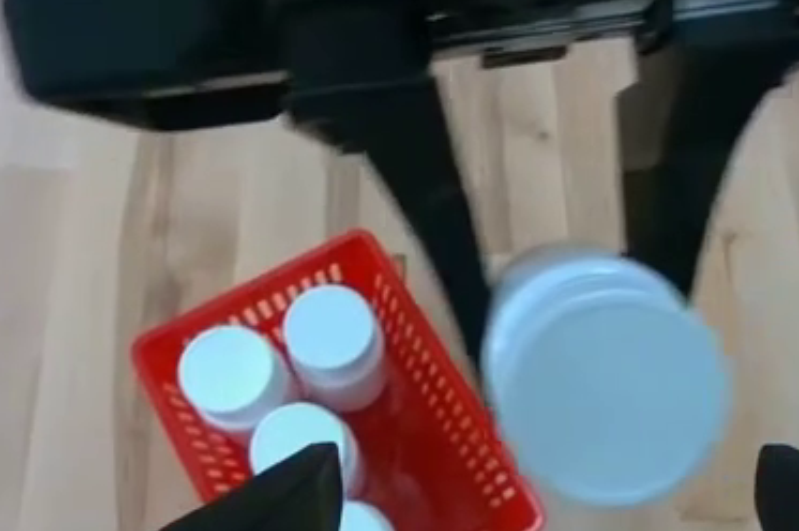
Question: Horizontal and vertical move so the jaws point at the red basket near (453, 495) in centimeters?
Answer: 2.9 cm to the left, 12.0 cm down

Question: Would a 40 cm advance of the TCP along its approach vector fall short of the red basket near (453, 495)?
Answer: no

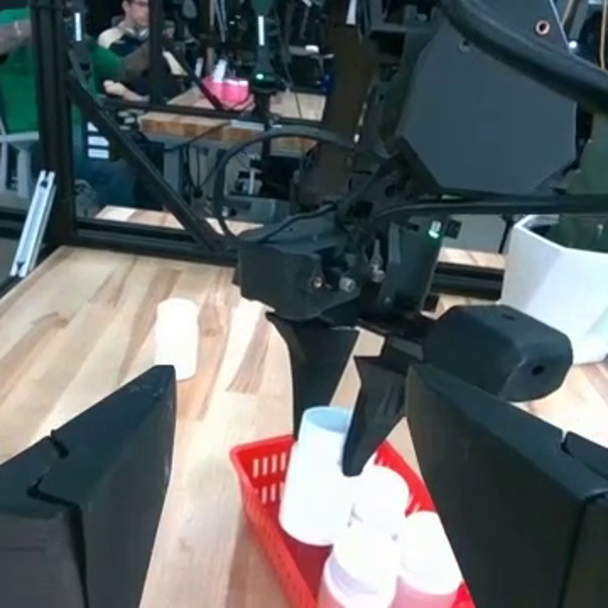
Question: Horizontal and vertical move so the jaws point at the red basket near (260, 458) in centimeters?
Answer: 0.5 cm to the left, 18.2 cm down

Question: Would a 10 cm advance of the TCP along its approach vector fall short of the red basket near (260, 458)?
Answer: yes

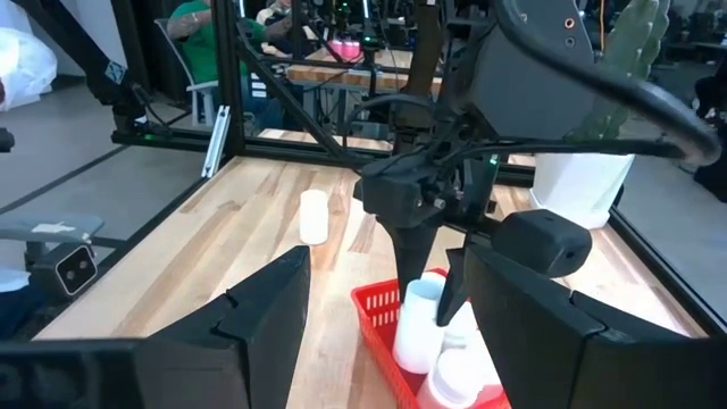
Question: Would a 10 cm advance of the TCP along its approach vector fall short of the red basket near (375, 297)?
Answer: yes

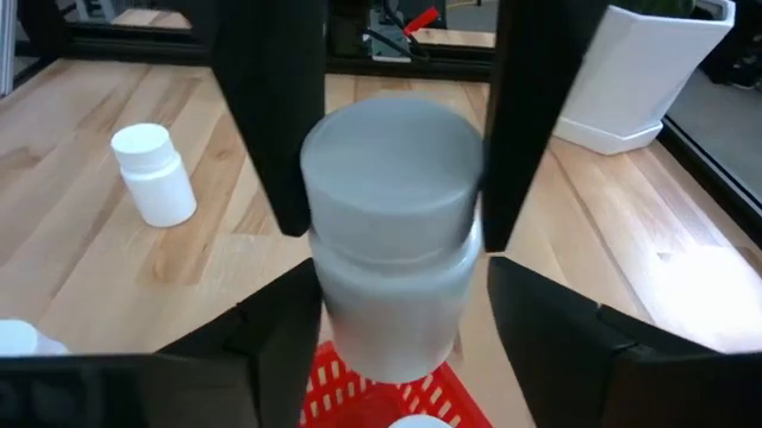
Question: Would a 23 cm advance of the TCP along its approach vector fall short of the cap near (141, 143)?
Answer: no

